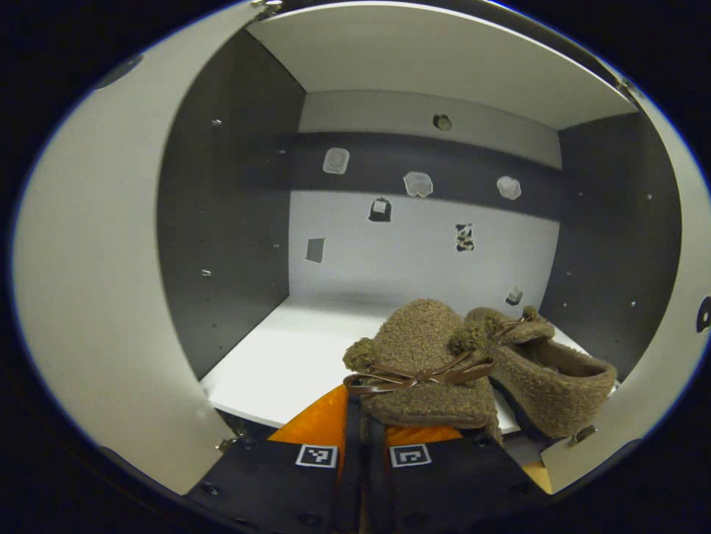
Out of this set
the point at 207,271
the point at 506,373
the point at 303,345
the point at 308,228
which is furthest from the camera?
the point at 308,228

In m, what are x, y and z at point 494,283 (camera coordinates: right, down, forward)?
(0.258, 0.034, 0.386)

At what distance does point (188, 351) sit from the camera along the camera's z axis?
0.170 meters

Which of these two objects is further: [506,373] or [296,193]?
[296,193]

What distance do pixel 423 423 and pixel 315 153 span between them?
40.5 centimetres

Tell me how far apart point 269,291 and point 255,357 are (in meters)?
0.135

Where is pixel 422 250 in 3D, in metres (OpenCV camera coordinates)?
(0.110, -0.031, 0.378)

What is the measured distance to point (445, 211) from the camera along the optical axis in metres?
0.349

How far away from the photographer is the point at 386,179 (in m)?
0.349

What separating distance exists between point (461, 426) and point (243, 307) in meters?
0.283

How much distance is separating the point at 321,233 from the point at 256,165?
0.172 metres

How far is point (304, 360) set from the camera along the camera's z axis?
254 millimetres

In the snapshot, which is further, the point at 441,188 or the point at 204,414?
the point at 441,188

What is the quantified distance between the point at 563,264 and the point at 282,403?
503 millimetres

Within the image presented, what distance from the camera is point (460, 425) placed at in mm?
77

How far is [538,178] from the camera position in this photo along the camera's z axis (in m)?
0.300

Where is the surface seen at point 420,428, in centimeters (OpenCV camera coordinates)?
(2.8, 8.1, 7.9)

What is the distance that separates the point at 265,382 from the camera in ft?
0.676

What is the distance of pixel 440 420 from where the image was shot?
7.9 cm

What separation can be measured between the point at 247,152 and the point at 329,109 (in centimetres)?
18.7

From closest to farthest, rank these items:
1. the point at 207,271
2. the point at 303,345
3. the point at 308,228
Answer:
the point at 207,271 → the point at 303,345 → the point at 308,228

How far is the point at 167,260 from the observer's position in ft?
0.479

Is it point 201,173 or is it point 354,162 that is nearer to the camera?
point 201,173
